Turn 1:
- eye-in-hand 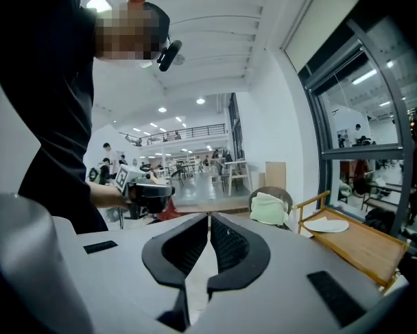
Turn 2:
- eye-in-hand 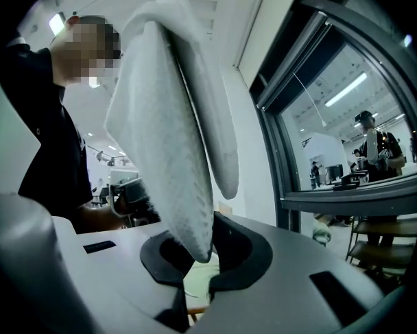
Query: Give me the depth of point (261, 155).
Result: 72 cm
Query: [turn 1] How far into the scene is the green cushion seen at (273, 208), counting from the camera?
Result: 103 cm
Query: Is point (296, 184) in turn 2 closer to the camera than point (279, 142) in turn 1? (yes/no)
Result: yes
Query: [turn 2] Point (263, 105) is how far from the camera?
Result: 73 cm
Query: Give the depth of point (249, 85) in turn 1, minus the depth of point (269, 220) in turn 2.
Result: 121 cm
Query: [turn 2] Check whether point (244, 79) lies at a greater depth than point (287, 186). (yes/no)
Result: yes
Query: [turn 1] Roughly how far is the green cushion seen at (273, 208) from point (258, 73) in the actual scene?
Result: 214 cm
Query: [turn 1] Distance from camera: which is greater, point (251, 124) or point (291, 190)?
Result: point (251, 124)
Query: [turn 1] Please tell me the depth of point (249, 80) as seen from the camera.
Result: 168 cm
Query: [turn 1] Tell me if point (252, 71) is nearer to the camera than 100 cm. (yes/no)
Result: no
